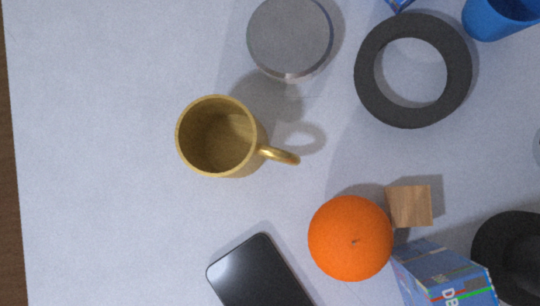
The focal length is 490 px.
**The can at (290, 38) to the cube at (408, 206), how far?
A. 368 millimetres B. 192 millimetres C. 100 millimetres**
B

**The spot at (226, 168) to the spot at (290, 213), how far?
A. 309 millimetres B. 79 millimetres C. 156 millimetres**
B

**The spot at (523, 109) to the spot at (372, 234), how far?
A. 296 millimetres B. 207 millimetres**
B

**The spot at (252, 283) to the spot at (203, 3), how far?
A. 431 millimetres B. 641 millimetres C. 290 millimetres**
C

**How far away from the viewer does the can at (290, 38) sit?
A. 2023 millimetres B. 967 millimetres C. 462 millimetres D. 221 millimetres**
C

